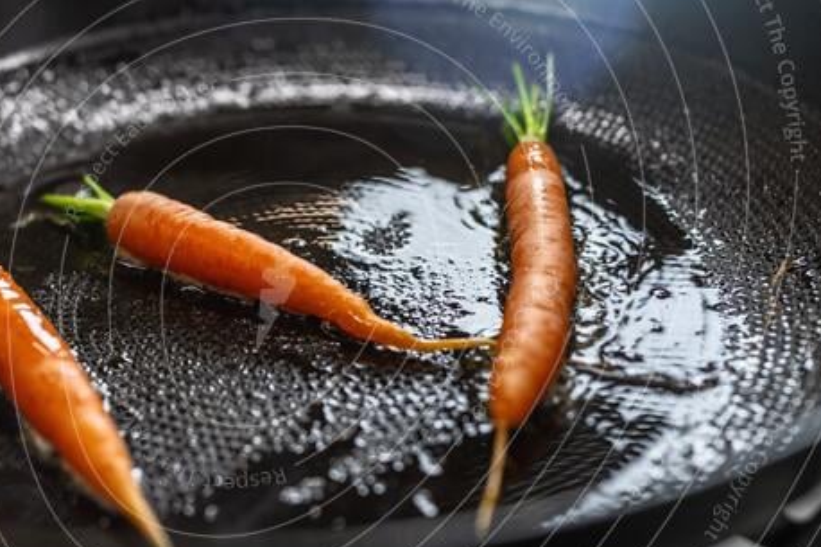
the carrot at pixel (x=531, y=278) z distance from camera:
39.2 cm
